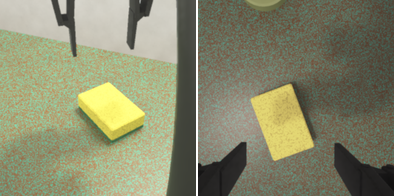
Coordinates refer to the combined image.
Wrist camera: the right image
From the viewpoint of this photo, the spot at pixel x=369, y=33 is 30.4 centimetres away.
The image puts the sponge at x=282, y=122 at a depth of 27.2 centimetres.
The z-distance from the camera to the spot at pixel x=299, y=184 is 31.1 centimetres.
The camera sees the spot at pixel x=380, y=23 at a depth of 30.4 centimetres.
